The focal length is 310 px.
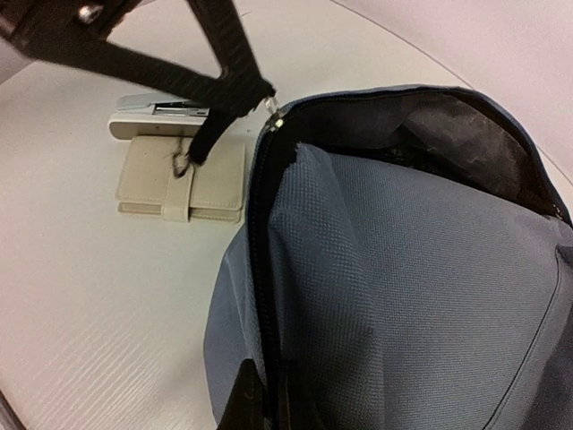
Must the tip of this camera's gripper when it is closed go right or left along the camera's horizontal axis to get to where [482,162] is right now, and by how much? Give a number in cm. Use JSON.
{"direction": "right", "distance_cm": 16.1}

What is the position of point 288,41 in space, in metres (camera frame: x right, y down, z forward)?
(0.012, -0.246, 0.390)

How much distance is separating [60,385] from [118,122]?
0.23 metres

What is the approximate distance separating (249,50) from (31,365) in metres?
0.26

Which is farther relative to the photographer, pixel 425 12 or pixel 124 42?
pixel 425 12

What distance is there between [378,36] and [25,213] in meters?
0.55

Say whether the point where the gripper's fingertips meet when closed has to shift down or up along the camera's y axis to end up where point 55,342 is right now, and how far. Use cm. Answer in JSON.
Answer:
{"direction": "down", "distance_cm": 4.6}

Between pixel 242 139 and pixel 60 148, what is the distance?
191mm

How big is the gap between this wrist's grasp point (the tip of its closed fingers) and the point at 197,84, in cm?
9.7

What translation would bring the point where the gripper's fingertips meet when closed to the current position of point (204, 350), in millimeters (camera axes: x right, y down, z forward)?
(-55, 43, 103)

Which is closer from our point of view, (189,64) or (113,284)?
(113,284)

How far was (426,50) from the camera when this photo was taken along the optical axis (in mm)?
479

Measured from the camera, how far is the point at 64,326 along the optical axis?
187mm

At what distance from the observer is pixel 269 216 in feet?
0.37

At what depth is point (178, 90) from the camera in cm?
8.8

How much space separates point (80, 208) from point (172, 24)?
31.4 cm

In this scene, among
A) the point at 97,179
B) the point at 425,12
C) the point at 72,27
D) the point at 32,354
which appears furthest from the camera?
the point at 425,12

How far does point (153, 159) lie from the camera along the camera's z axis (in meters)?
0.24

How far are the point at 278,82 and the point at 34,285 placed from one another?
1.073ft

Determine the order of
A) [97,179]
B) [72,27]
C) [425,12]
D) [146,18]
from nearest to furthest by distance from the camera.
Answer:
[72,27] < [97,179] < [146,18] < [425,12]

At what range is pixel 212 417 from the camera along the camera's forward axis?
0.586ft

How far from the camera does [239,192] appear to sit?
24.7 cm

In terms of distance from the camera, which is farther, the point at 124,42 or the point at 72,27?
the point at 124,42

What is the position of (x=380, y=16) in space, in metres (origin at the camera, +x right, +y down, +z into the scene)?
(0.195, -0.388, 0.495)

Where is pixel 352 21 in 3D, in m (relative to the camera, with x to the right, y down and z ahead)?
(0.126, -0.338, 0.457)

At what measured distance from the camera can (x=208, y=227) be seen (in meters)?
0.24

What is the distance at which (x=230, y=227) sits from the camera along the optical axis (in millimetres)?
247
